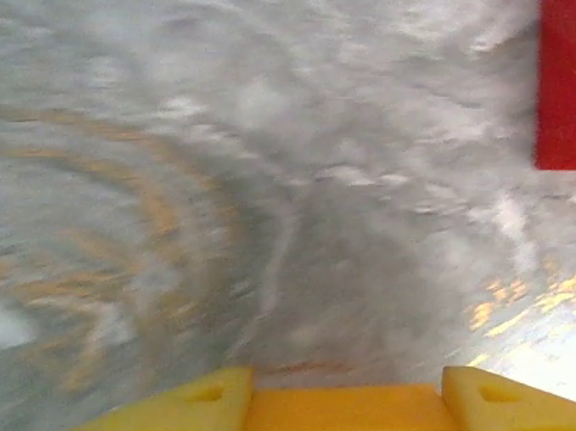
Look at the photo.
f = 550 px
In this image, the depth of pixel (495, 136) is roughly 10 cm.
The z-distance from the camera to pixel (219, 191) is 10 cm.
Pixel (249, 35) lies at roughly 10 cm from the camera.
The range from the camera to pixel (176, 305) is 11 cm.
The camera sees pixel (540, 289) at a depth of 11 cm.
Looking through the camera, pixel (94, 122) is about 10 cm away.
